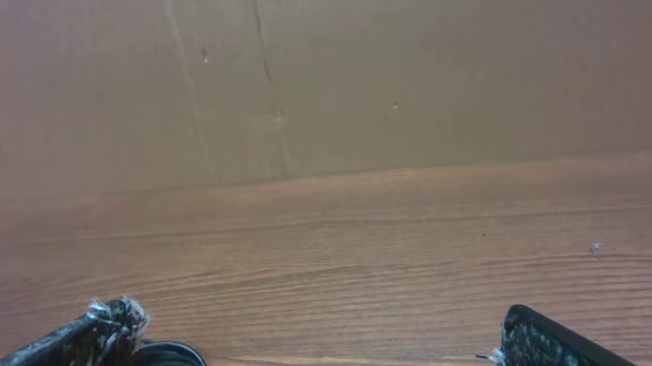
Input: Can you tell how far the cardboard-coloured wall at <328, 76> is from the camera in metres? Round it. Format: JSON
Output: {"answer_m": 0.58}
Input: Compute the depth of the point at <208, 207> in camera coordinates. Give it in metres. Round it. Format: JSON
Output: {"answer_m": 0.60}
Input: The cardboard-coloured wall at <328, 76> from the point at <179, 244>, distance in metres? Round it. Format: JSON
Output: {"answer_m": 0.33}
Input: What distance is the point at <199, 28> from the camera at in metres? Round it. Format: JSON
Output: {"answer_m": 0.57}
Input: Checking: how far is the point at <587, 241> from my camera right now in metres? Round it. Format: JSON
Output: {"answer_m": 0.39}
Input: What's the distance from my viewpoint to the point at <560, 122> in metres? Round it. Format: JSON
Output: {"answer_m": 0.57}
